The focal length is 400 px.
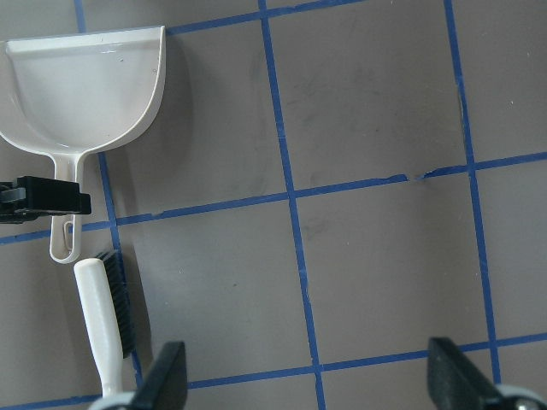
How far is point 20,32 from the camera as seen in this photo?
0.524 meters

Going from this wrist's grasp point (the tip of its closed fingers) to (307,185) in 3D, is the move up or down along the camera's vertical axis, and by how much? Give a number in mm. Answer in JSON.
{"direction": "up", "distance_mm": 82}

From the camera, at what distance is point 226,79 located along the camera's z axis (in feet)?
1.704

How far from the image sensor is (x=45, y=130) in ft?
1.739

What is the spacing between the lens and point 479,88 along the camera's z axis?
509 mm

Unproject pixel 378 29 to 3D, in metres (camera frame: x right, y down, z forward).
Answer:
(0.129, -0.223, 0.509)

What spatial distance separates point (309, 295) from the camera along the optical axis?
0.532 meters

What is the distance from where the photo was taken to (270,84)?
1.700ft

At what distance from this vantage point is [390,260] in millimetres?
526

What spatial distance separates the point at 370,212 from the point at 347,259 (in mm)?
70

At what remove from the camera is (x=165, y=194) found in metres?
0.531

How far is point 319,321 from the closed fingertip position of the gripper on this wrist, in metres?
0.390

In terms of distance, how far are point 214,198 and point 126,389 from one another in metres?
0.295

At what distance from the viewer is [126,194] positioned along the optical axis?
20.98 inches

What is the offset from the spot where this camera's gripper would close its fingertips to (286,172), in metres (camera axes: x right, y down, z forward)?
(0.000, -0.099, 0.364)

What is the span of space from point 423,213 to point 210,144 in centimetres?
29.6

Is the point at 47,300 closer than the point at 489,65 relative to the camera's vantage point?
No

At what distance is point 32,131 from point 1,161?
62 millimetres

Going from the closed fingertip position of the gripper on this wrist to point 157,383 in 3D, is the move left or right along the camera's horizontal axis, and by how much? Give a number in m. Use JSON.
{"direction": "left", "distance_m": 0.046}

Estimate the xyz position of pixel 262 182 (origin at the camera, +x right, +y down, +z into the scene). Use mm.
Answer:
(-21, -26, 526)

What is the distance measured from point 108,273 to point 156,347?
4.82 inches

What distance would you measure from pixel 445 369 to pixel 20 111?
592 millimetres

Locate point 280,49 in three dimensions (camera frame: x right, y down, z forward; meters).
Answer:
(0.003, -0.200, 0.515)
